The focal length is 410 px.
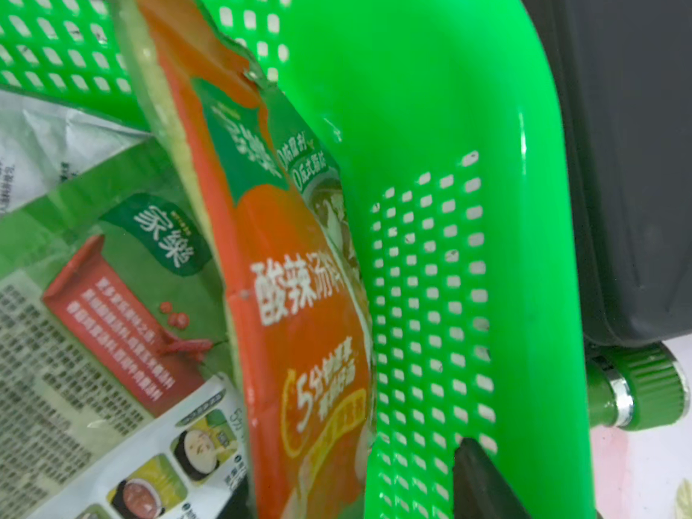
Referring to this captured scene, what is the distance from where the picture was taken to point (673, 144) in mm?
145

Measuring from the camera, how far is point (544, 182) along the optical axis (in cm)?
9.8

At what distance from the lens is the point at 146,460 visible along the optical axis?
0.121 metres

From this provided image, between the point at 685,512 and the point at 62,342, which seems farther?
the point at 685,512

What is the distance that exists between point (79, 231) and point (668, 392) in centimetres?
22.8

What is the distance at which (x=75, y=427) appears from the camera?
107mm

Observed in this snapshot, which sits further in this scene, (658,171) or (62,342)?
(658,171)

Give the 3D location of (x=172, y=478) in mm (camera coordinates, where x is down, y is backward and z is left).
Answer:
(59, -126, 50)

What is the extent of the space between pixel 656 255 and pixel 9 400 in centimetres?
19.7

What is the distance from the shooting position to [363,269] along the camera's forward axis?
0.179 m

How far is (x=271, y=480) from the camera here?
0.064m

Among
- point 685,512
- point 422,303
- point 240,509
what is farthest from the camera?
point 685,512

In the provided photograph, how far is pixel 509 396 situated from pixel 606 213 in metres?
0.081

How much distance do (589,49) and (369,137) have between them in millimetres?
87

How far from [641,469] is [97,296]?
0.858 feet

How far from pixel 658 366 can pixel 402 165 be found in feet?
0.471

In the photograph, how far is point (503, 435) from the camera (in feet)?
0.351

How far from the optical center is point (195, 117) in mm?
63

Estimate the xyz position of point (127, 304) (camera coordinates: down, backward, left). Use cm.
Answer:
(1.1, -11.4, 5.9)

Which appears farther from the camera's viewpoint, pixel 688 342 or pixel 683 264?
pixel 688 342

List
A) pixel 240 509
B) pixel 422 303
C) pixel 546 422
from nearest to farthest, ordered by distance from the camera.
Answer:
pixel 240 509 → pixel 546 422 → pixel 422 303

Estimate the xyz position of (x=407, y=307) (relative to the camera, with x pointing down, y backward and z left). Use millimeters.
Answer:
(16, -149, -23)

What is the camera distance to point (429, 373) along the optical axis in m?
0.138
